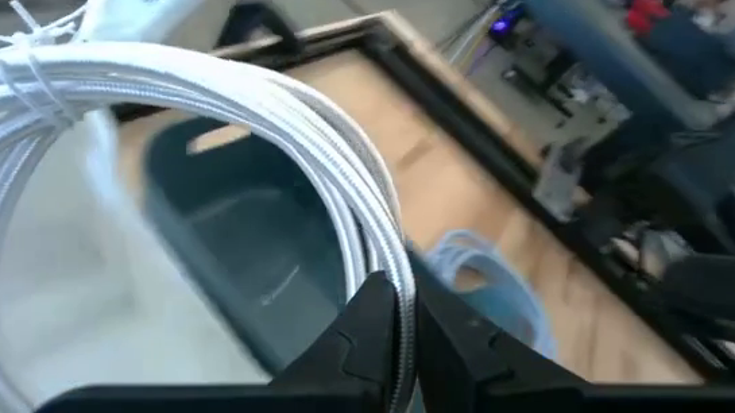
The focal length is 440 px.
Q: The spot at x=422, y=383 or the spot at x=424, y=142: which one is nearer the camera? Tell me briefly.
A: I'd say the spot at x=422, y=383.
Q: Which is farther away in this picture, the spot at x=81, y=331 or the white coil at x=227, y=84? Tell me briefly.
A: The spot at x=81, y=331.
Q: Depth of the spot at x=41, y=93 from the viewer? Tell me briefly.
A: 9.8 centimetres, roughly.
Q: Quick one: depth of the spot at x=215, y=81? Tell me briefly.
A: Roughly 9.4 centimetres.
Q: What distance separates the spot at x=43, y=290 from the camera? Tell me briefly.
A: I'd estimate 22.7 centimetres.
Q: Distance of the white coil at x=227, y=84 relative to the spot at x=217, y=109? Tell me briefly.
A: Around 0.7 centimetres, point to point.
